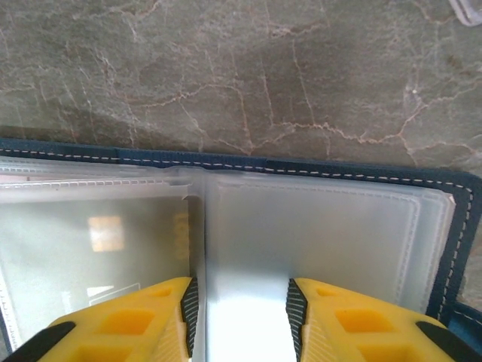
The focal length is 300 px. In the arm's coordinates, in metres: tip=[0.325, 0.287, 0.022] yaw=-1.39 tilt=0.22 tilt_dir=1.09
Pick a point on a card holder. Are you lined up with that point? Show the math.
Card holder: at (316, 227)
Spot straight below the gripper: (245, 289)
Offset right in the image ≈ 0.020 m
Offset up in the image ≈ 0.024 m
Image right, in the arm's axes = (cos(yaw), sin(yaw)) = (cos(-1.39), sin(-1.39)) = (0.180, -0.984)
Image up, in the arm's axes = (-sin(yaw), cos(yaw)) = (0.984, 0.180)
Move = offset right × image right + offset up × image up = 0.020 × (0.180, -0.984) + 0.024 × (0.984, 0.180) = (0.027, -0.015) m
Target = tip + move = (0.325, 0.287) + (0.027, -0.015) = (0.352, 0.272) m
Distance to move = √(0.027² + (-0.015)²) = 0.031 m
Lined up (within 0.02 m)? 0.031 ≥ 0.02, so no
